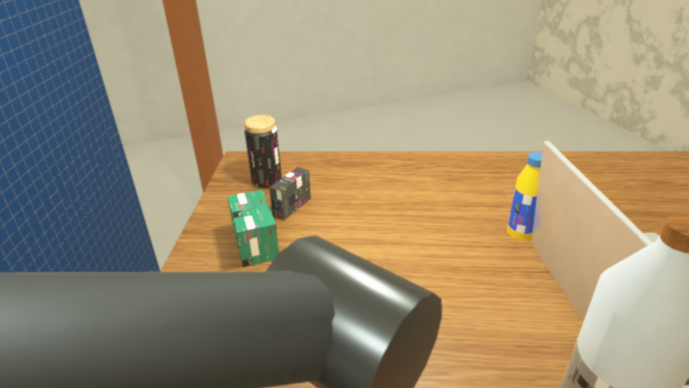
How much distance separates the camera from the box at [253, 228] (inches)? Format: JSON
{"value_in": 30.5}

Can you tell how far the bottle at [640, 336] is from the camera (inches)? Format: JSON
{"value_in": 15.8}

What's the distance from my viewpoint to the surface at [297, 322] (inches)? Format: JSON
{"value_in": 11.8}

